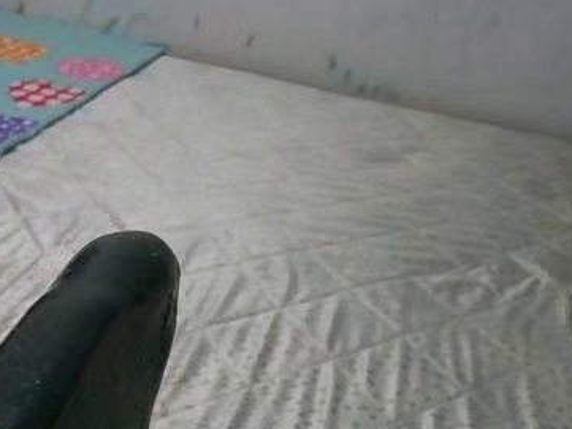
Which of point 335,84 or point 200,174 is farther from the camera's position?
point 335,84

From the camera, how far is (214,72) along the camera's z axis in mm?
1395

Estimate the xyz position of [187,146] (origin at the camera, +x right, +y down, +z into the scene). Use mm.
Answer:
(-157, -110, 1065)

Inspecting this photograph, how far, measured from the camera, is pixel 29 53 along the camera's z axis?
1313 mm

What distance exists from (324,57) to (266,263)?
2.402 ft

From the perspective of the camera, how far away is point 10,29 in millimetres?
1407

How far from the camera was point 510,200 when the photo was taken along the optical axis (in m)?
1.049

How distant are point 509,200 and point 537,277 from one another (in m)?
0.226

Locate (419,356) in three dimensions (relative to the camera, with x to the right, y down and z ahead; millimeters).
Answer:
(143, 154, 681)

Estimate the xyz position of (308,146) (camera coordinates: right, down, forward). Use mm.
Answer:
(40, -119, 1130)

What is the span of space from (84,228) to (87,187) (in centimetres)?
10.6

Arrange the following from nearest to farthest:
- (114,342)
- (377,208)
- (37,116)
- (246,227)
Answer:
1. (114,342)
2. (246,227)
3. (377,208)
4. (37,116)

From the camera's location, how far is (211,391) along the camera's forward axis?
0.604 m

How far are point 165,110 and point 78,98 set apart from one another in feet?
0.484

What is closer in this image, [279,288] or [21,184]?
[279,288]

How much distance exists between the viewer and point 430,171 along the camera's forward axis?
43.55 inches

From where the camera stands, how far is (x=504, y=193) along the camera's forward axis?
3.507ft

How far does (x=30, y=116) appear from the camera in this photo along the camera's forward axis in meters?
1.077

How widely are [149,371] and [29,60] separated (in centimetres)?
131.5

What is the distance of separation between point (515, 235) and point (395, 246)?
210 mm

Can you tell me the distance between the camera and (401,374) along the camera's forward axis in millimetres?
653

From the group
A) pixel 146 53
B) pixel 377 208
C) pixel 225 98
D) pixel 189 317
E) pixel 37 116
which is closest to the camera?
pixel 189 317

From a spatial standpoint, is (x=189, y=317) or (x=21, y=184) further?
(x=21, y=184)
